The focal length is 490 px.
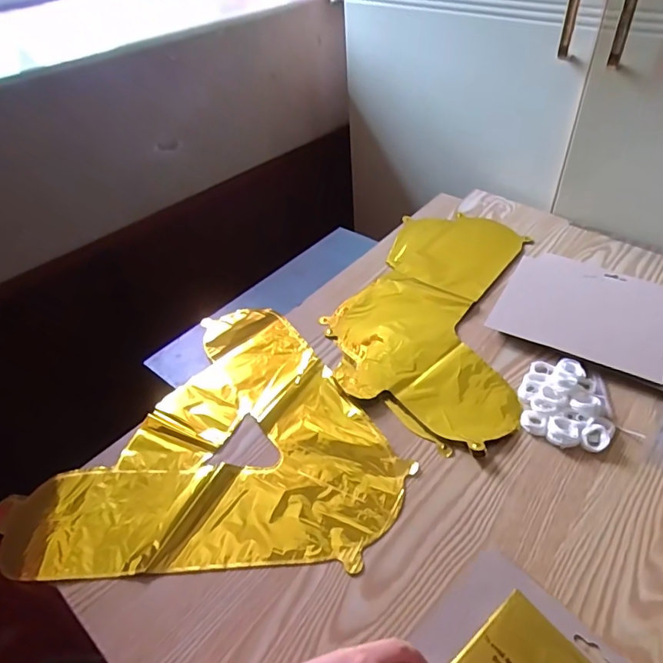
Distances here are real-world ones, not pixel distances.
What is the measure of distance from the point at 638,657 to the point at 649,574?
0.218 ft

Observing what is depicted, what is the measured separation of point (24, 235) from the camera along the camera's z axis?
857mm

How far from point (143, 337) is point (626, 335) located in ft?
2.989

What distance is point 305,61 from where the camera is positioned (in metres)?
1.091

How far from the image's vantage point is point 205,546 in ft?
1.416

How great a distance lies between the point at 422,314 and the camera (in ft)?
2.089

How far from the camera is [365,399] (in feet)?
1.766

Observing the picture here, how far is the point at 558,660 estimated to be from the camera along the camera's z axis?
0.350m

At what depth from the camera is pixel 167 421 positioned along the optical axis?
1.788ft

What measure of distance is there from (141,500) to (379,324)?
0.335 m

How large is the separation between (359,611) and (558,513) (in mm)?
197

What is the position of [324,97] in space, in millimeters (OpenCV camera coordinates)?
(-16, -571, 1187)

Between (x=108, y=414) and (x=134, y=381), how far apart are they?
9.0cm

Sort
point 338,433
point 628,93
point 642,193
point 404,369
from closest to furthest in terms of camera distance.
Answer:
point 338,433, point 404,369, point 628,93, point 642,193

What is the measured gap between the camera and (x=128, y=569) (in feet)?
1.375

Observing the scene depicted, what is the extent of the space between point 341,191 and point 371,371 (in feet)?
3.173

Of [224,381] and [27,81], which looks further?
[27,81]

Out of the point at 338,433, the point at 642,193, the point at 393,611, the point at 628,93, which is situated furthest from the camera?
the point at 642,193

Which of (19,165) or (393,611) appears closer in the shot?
(393,611)

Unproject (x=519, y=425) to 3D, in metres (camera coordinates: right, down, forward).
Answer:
(0.195, 0.097, 0.503)

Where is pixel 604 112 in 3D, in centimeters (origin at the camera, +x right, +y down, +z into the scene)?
(38.1, -30.6, 68.0)

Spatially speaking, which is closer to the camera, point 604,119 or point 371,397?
point 371,397

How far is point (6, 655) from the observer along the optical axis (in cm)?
82.9
